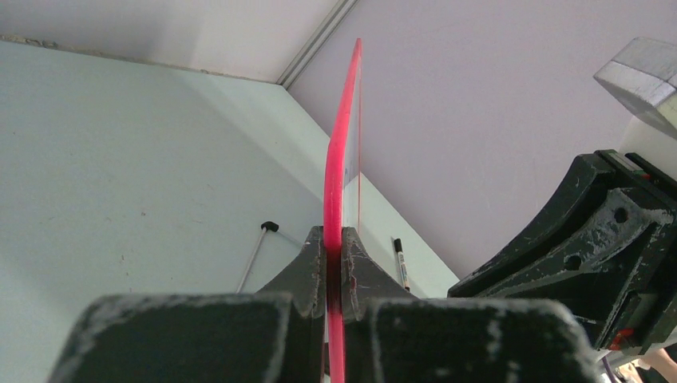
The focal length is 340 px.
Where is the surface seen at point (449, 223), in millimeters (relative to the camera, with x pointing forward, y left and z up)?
(843, -265, -76)

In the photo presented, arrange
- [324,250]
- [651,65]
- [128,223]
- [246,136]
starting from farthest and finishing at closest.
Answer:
[246,136], [128,223], [651,65], [324,250]

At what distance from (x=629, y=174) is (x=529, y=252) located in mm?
64

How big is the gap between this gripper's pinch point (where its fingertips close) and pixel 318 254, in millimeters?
42

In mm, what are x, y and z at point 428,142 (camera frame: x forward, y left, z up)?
(827, -210, 119)

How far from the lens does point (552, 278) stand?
181mm

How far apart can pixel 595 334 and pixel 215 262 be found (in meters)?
0.327

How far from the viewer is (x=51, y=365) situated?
0.719ft

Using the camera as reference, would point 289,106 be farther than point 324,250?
Yes

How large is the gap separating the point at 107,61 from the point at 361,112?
21.69 inches

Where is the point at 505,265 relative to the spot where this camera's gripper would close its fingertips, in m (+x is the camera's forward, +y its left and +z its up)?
(0.060, -0.102, -0.026)

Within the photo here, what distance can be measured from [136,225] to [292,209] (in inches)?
9.43

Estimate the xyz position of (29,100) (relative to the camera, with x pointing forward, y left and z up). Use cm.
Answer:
(34.2, 31.3, 9.2)

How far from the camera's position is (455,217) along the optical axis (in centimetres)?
83.5

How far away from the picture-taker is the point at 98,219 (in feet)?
1.010

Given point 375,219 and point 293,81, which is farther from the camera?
point 293,81

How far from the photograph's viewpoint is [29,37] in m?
0.406

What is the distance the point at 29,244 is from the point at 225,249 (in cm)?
16.9

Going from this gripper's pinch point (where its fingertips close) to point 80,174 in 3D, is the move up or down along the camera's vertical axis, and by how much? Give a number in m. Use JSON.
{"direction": "up", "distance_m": 0.036}

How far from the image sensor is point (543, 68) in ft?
2.350

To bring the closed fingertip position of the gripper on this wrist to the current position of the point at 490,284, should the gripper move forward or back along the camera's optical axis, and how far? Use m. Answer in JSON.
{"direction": "forward", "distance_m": 0.065}

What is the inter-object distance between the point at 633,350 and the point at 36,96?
1.750 feet

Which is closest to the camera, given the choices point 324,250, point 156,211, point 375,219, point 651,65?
point 324,250

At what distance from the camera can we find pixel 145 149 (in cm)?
40.6

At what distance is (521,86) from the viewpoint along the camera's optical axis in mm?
736

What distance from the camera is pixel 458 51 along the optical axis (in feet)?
2.519

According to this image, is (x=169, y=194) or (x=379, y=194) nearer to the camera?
(x=169, y=194)
